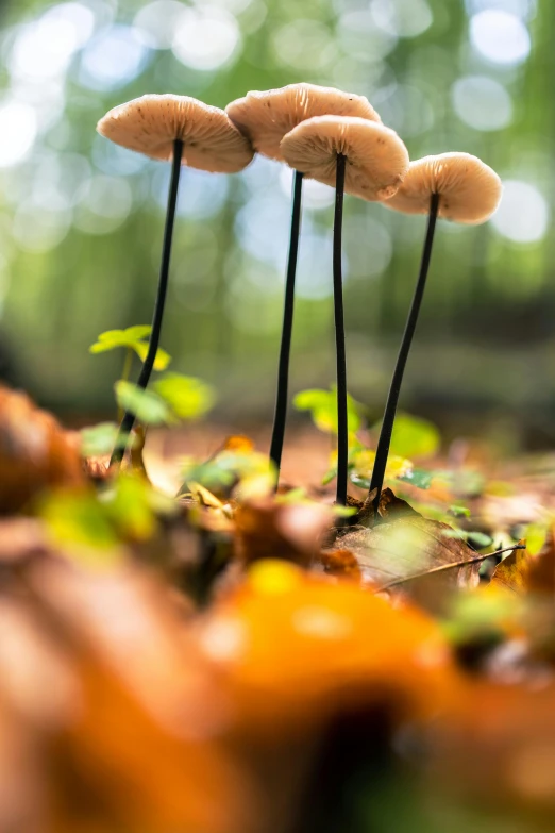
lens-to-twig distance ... 0.156 meters
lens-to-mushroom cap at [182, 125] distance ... 0.207 meters
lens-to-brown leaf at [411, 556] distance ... 0.145 meters
